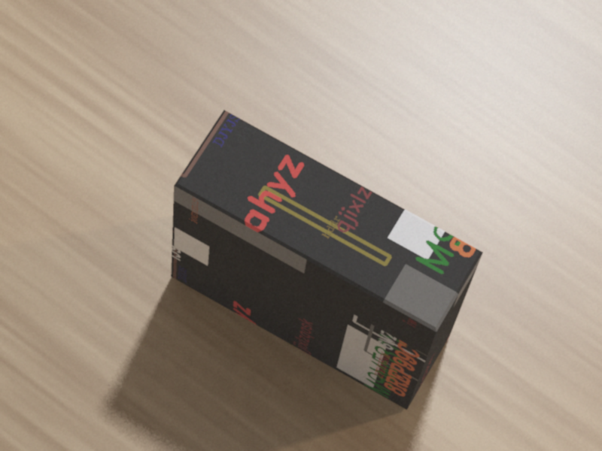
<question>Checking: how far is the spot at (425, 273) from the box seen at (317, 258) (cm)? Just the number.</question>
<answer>2.9</answer>
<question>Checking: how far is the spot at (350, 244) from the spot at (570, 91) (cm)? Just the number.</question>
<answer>13.4</answer>
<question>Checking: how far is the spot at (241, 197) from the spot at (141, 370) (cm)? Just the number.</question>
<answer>8.1</answer>
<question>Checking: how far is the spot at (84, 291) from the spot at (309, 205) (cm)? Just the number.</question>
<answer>9.5</answer>
